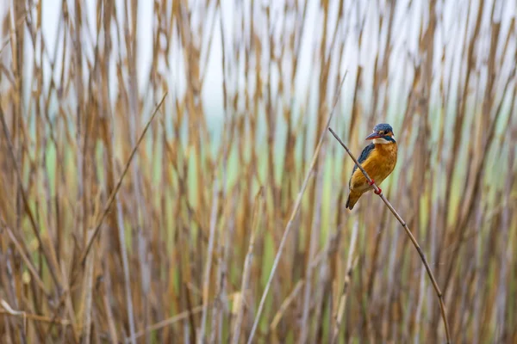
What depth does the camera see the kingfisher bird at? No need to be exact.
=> 4 ft
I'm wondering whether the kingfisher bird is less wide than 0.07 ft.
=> No
